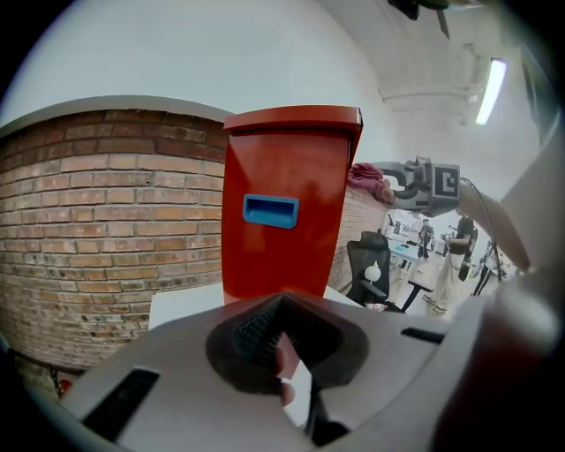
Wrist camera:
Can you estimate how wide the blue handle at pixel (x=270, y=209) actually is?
Roughly 3.7 centimeters

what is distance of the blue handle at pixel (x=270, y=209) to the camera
Roughly 17.3 centimeters

